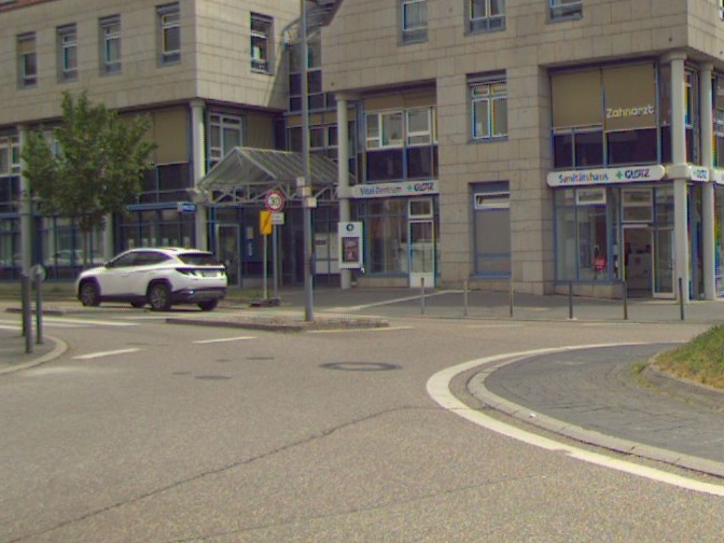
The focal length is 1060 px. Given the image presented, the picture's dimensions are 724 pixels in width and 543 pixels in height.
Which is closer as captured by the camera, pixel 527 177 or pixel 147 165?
pixel 527 177

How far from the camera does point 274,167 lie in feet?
119

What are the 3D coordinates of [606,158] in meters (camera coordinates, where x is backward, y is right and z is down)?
(-31.85, 7.51, -3.32)

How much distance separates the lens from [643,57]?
99.8ft

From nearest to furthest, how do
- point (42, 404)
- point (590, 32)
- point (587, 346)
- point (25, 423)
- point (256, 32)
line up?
point (25, 423)
point (42, 404)
point (587, 346)
point (590, 32)
point (256, 32)

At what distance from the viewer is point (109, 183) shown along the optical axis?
36.1m

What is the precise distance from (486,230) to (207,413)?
81.5 feet

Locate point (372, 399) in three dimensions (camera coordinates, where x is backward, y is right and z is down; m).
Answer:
(-10.64, 0.13, 1.22)

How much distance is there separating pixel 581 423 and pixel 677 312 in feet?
57.2

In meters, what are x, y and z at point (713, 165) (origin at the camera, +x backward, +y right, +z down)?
(-32.07, 11.01, -3.20)

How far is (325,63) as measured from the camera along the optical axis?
3724 cm

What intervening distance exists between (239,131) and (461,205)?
35.6 feet

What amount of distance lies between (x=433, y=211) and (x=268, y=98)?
7490mm

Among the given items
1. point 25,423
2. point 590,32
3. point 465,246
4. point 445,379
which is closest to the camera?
point 25,423

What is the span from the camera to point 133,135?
36.4 meters

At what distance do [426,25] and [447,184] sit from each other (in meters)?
5.08

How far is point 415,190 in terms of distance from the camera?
1416 inches

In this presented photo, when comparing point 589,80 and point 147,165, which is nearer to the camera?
point 589,80

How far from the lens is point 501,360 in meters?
13.8

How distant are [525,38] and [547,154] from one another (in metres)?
3.53

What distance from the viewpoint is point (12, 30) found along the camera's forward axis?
44.4 m

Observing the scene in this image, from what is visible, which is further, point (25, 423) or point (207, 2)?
point (207, 2)

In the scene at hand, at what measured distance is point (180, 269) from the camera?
27.9m
